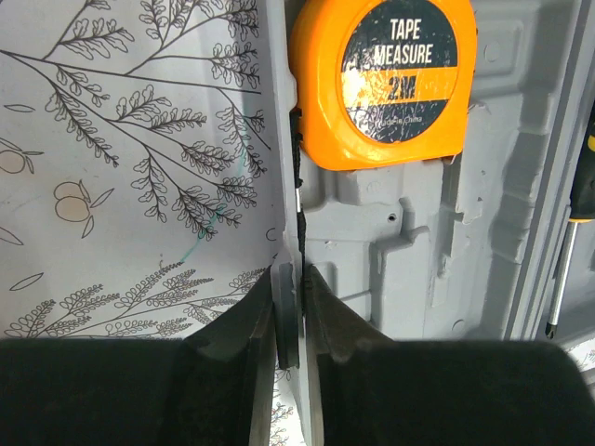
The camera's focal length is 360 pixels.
Side of the tape measure at pixel (383,69) with respect to the end effector: left or right? -> Right
For the screwdriver, what's the left/right correction for the gripper? -> Right by 13.3 cm
the depth at the screwdriver? -> Approximately 16.4 cm
